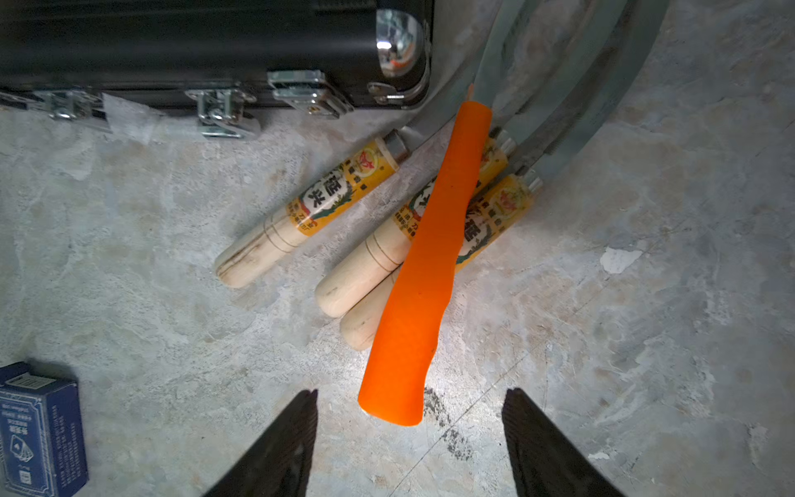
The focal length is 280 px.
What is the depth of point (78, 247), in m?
0.22
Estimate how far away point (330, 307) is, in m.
0.16
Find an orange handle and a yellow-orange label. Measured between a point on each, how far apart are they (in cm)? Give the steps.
Orange handle: pixel (407, 337), depth: about 13.2 cm
Yellow-orange label: pixel (354, 178), depth: about 15.3 cm
Gap across the image: about 8.0 cm
Depth gap = 15.3 - 13.2 = 2.1 cm
Straight-line distance = sqrt(gap across the image^2 + depth gap^2) = sqrt(8.0^2 + 2.1^2) = 8.3 cm
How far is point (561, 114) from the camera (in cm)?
14.6
